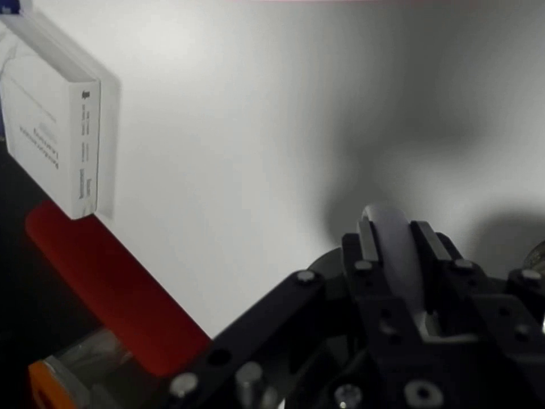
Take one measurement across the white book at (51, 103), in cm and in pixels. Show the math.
True span: about 26.1 cm
Edges: (40, 29), (68, 215)
Span in pixels = sqrt((68 - 40)^2 + (215 - 29)^2) = 188 px
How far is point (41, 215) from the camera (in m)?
0.767
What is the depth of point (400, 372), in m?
0.076
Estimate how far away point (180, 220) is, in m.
0.491
